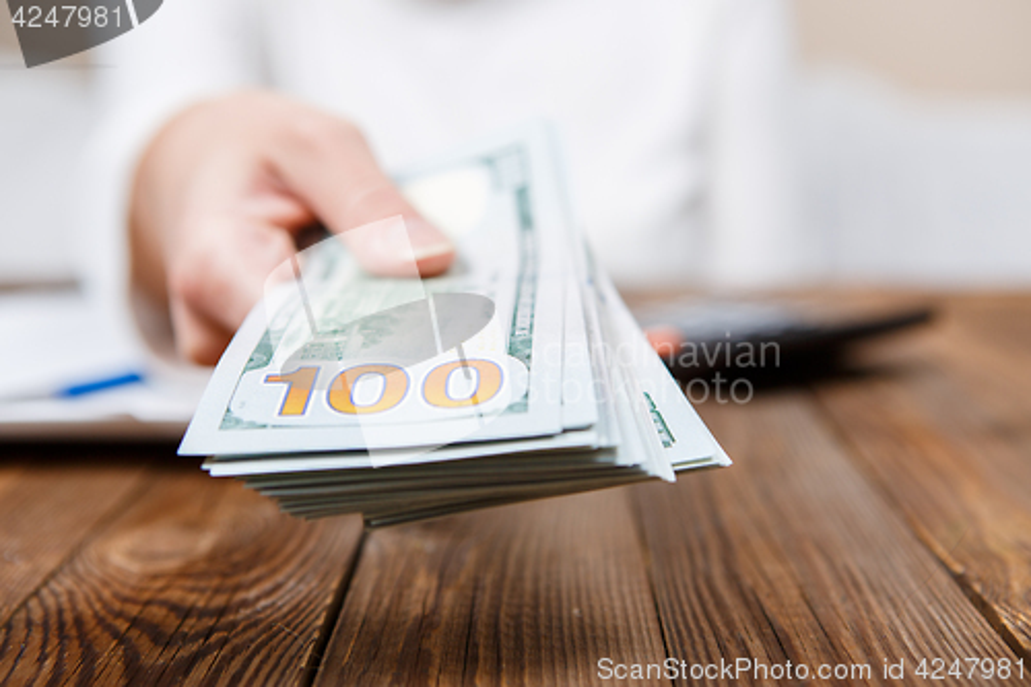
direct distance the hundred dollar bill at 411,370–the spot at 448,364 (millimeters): 7
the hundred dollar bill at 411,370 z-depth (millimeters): 158
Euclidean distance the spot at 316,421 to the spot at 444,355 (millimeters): 28
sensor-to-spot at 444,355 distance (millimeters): 161
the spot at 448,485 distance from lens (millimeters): 153
